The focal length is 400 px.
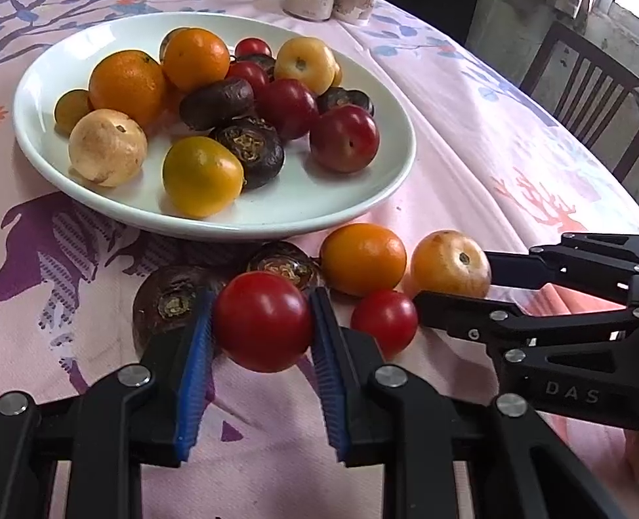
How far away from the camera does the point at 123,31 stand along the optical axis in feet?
0.837

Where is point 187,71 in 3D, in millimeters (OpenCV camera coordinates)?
(-67, -97, 185)

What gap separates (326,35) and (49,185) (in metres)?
0.374

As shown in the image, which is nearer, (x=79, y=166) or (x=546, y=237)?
(x=79, y=166)

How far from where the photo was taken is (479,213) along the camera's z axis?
0.868ft

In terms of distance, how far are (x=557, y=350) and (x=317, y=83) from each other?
0.694 feet

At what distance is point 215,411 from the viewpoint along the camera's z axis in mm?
143

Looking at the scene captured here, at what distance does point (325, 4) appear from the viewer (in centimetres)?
44.6

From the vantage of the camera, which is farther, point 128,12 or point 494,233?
point 128,12

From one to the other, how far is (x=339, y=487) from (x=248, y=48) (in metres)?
0.299

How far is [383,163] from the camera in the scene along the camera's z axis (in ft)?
0.779

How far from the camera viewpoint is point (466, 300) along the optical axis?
0.566ft

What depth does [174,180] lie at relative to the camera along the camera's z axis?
0.549 ft

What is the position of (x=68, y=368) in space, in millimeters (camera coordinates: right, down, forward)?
(-95, 46, 132)

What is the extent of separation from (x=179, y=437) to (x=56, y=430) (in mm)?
26

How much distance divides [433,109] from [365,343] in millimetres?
318

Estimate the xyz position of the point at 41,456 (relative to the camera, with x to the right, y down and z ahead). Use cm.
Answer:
(-5.3, 4.3, 6.1)

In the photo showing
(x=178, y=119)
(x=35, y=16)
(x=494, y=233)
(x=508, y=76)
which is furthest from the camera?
(x=508, y=76)

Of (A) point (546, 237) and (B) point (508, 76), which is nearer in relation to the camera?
(A) point (546, 237)

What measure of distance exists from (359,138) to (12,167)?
0.668 feet

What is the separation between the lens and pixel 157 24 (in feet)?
0.900

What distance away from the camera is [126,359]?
5.65 inches

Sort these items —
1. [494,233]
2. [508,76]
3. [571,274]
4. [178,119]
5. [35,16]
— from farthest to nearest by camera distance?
[508,76] > [35,16] > [494,233] > [178,119] > [571,274]
